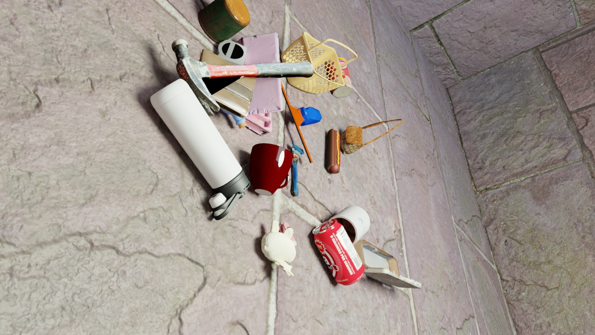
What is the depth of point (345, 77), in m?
1.39
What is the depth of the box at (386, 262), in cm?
115.7
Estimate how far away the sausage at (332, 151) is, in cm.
120.6
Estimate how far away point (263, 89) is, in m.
0.91
